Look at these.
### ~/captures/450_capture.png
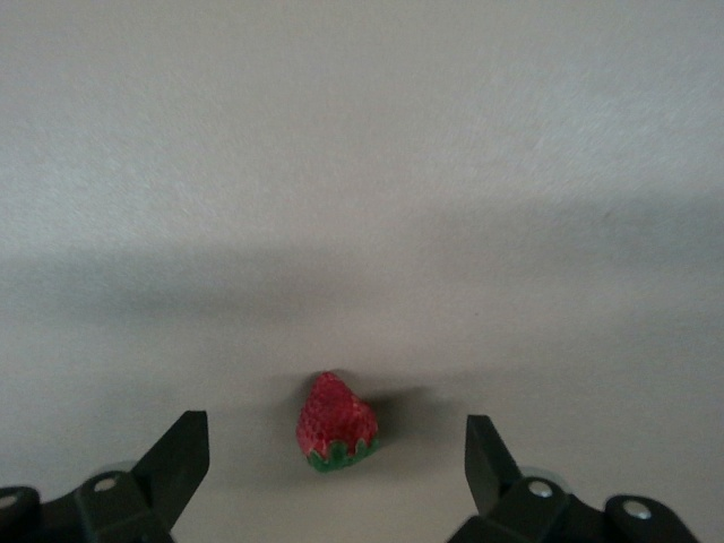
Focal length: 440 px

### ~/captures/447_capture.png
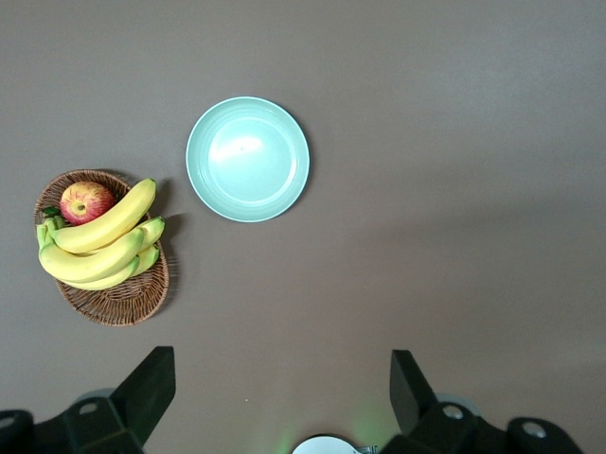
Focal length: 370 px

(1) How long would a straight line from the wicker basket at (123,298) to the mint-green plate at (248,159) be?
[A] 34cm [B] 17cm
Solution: [A] 34cm
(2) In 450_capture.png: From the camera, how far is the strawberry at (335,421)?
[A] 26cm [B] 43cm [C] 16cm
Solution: [C] 16cm
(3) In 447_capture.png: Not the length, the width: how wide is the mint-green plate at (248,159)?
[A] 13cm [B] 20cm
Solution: [B] 20cm
